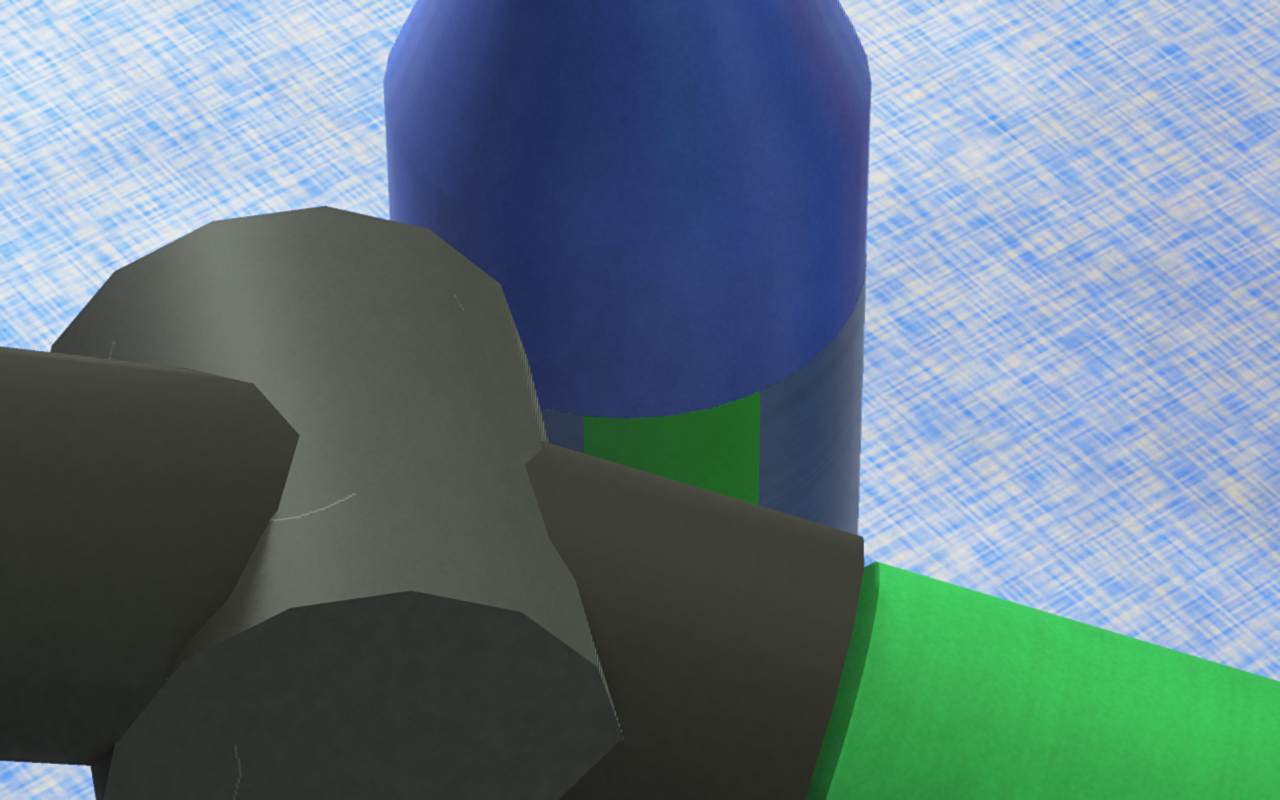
The depth at the spot at 129,564 is 73 cm.
Measured in 3D, the distance from the spot at 1018,70 to the spot at 931,767 is 43 cm.
The spot at 931,767 appears at a camera distance of 77 cm.
The distance from the camera to the spot at 565,61 comes out to 86 cm.
Looking at the spot at 711,443 and the spot at 375,208, the one further back is the spot at 375,208.
From where the picture was taken, the spot at 873,411 is about 111 cm away.
The estimated depth of the spot at 1018,70 from the camera is 118 cm.
